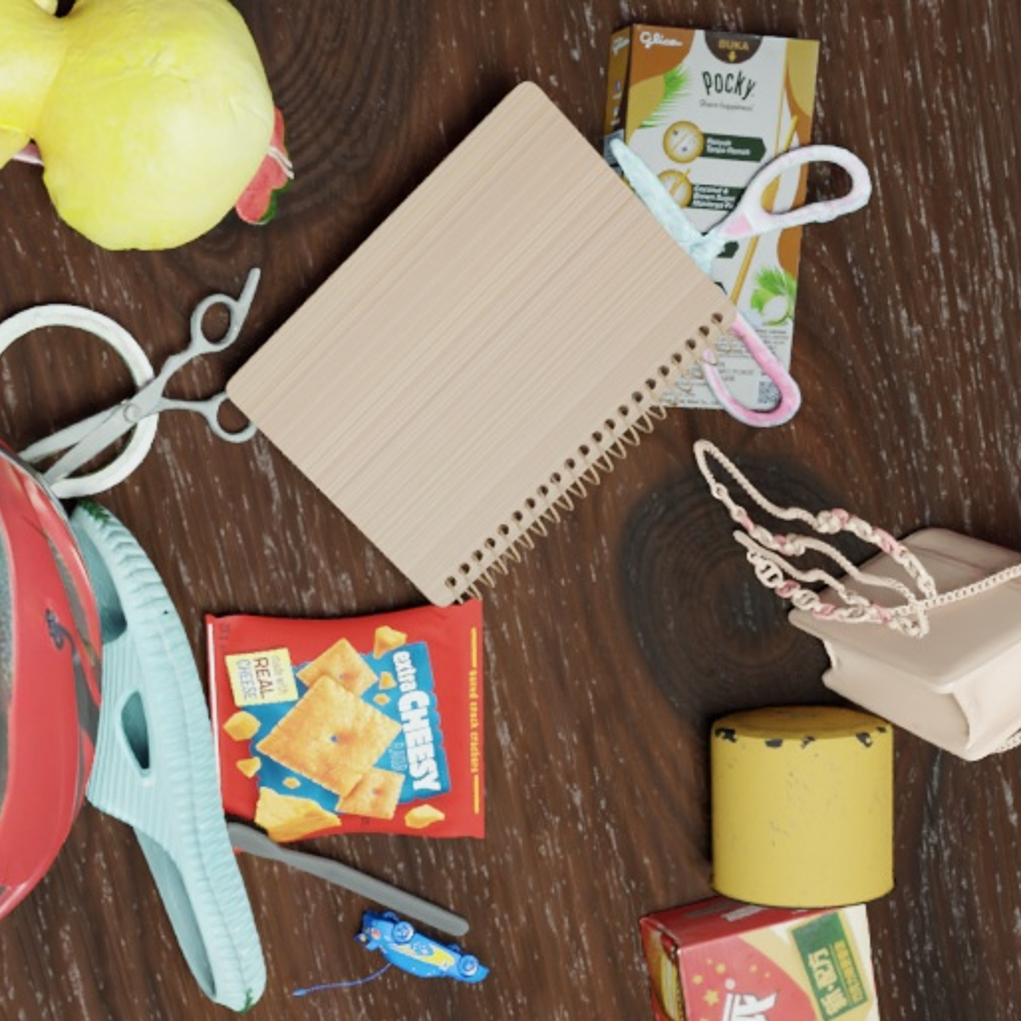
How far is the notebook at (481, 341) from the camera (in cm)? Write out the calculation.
Endpoints: (636, 196), (332, 503)
Physical size ≈ 21.6 cm
Size in the image = √((636 - 332)² + (503 - 196)²) = 432 px
Focal length ≈ 1820 px
Depth = focal length · physical size / size in the image = 1820 · 21.6 / 432 = 91.0 cm
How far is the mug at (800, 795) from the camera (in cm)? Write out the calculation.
Endpoints: (800, 706), (800, 908)
Physical size ≈ 11.1 cm
Size in the image = 908 - 706 = 202 px
Depth = focal length · physical size / size in the image = 1820 · 11.1 / 202 = 100.0 cm
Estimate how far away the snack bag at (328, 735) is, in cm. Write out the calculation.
Endpoints: (209, 711), (484, 711)
Physical size ≈ 14.5 cm
Size in the image = 484 - 209 = 275 px
Depth = focal length · physical size / size in the image = 1820 · 14.5 / 275 = 96.0 cm
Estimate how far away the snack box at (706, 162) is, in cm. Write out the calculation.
Endpoints: (701, 29), (764, 407)
Physical size ≈ 20.0 cm
Size in the image = √((764 - 701)² + (407 - 29)²) = 383 px
Depth = focal length · physical size / size in the image = 1820 · 20.0 / 383 = 95.0 cm
